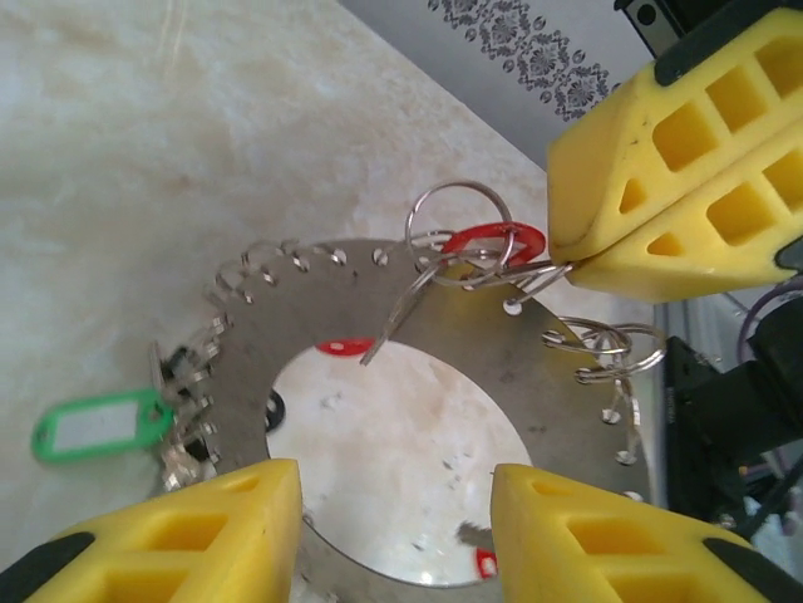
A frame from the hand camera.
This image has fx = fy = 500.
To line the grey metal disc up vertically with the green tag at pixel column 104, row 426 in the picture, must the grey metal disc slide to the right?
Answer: no
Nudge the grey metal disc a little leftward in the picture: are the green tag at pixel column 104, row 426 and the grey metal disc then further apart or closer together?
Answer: closer together
